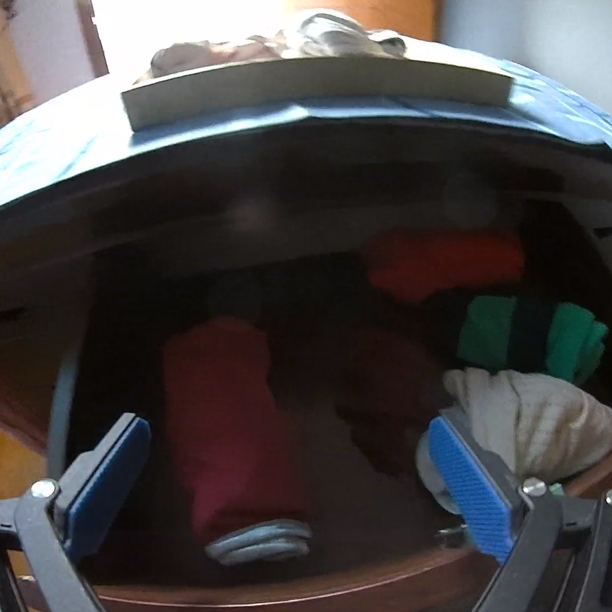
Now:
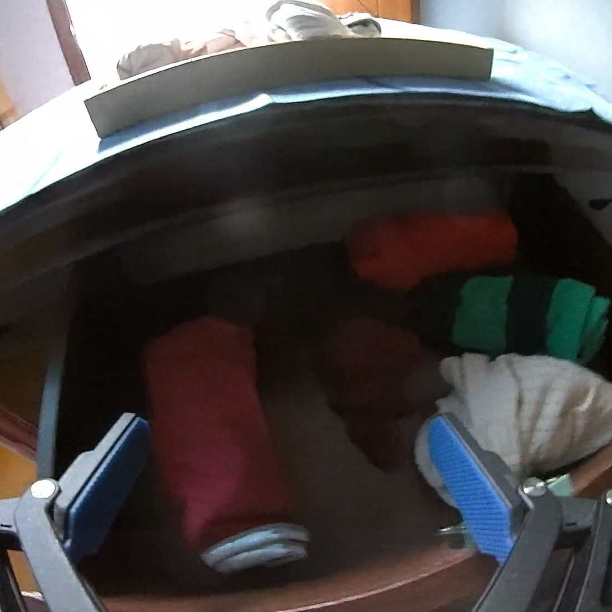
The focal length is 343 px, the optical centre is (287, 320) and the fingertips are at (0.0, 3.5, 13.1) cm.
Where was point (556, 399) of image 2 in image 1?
[552, 414]
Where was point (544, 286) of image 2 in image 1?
[546, 309]
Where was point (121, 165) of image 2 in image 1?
[153, 162]
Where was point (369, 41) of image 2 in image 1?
[399, 62]
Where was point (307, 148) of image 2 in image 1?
[336, 162]
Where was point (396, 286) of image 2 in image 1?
[408, 298]
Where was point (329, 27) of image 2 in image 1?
[362, 45]
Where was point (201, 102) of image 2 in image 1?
[235, 107]
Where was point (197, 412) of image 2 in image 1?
[211, 409]
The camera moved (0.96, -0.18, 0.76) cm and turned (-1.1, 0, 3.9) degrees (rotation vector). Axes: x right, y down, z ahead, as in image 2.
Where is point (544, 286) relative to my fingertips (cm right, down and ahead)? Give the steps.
Same point in image 1: (546, 309)
Lens distortion: too large to triangulate
Depth ≈ 19.6 cm
Right of the camera ≈ 18.6 cm
Down from the camera ≈ -2.5 cm
Offset = (right, down, depth) - fingertips = (18.6, -2.5, 19.6) - (0.0, 3.5, 13.1) = (18.6, -6.0, 6.5) cm
If I closed now, would that point be between the fingertips? no
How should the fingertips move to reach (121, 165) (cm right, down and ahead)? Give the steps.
Same point in image 1: (153, 162)
Lens distortion: too large to triangulate
Depth ≈ 13.7 cm
Right of the camera ≈ -7.9 cm
Down from the camera ≈ -7.4 cm
Offset = (right, down, depth) - fingertips = (-7.9, -7.4, 13.7) - (0.0, 3.5, 13.1) = (-7.9, -10.9, 0.6) cm
If I closed now, would that point be between the fingertips? no
